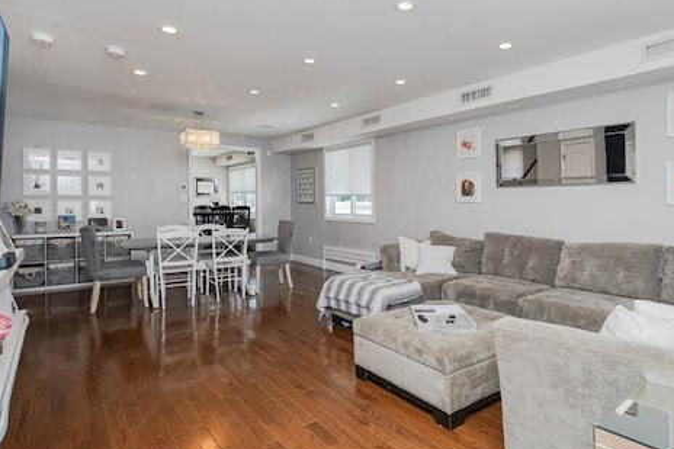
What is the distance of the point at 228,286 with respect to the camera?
20.4ft

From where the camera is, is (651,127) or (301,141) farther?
(301,141)

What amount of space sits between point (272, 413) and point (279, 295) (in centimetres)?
310

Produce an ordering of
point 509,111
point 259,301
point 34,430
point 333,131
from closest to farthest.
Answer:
point 34,430
point 509,111
point 259,301
point 333,131

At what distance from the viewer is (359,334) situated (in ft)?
9.64

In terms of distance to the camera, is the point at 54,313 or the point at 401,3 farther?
the point at 54,313

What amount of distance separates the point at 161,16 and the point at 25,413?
105 inches

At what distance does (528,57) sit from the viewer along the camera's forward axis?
11.3ft

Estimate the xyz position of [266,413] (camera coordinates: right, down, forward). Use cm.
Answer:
(-41, 114, 259)

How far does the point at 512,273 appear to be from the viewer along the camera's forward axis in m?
4.13

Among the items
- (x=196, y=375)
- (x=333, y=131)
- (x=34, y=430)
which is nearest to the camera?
(x=34, y=430)

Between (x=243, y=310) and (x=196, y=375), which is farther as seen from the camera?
(x=243, y=310)

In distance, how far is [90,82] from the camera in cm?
455

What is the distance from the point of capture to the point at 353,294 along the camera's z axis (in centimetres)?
381

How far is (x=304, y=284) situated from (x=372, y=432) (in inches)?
162

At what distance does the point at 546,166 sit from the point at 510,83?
0.95 m

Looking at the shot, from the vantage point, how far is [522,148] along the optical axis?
4.30 metres

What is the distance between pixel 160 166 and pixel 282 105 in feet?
10.3

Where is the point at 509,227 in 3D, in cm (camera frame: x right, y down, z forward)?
(201, 3, 452)

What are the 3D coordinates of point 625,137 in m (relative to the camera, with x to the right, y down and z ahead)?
(2.65, -0.80, 3.43)

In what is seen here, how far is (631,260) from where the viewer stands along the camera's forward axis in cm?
324

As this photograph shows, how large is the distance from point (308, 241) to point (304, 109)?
3.22 m

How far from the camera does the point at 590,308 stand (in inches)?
116
